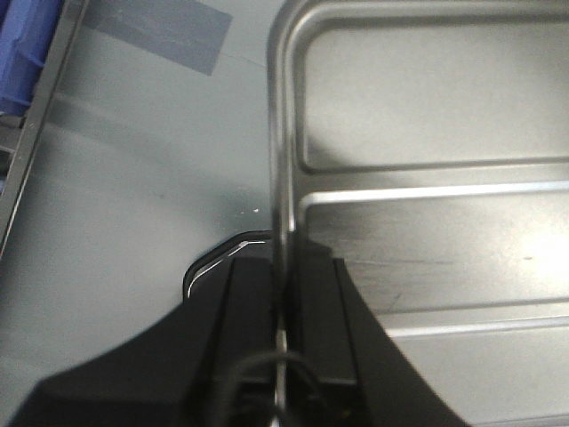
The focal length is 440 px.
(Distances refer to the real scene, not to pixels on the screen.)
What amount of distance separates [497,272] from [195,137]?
0.816 m

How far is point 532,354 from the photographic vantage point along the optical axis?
0.141 metres

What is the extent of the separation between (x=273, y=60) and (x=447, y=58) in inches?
1.91

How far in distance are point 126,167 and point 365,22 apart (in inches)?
33.40

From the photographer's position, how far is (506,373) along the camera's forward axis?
0.464 feet

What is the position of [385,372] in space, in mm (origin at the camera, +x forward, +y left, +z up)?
(70, -17, -28)

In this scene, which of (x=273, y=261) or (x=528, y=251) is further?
(x=528, y=251)

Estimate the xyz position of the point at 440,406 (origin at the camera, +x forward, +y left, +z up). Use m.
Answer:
(0.062, -0.023, -0.030)

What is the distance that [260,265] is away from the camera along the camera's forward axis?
0.351 feet

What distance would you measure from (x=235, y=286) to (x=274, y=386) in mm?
27

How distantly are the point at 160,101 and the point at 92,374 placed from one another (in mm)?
896

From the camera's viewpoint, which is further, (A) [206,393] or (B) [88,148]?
(B) [88,148]

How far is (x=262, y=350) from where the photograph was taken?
7.9 cm

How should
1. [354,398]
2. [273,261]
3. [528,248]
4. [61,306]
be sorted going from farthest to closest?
[61,306], [528,248], [273,261], [354,398]

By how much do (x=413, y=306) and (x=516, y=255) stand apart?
3.5 cm

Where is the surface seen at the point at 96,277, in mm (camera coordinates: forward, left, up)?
(903, 363, -171)

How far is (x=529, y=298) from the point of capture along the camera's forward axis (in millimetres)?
139

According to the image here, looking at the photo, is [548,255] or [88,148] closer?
[548,255]

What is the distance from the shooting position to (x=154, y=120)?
90.4cm

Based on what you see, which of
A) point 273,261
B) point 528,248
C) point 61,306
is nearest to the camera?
point 273,261

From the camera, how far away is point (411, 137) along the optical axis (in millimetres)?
127

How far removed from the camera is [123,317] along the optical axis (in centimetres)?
90.5

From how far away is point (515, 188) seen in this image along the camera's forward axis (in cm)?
13.2
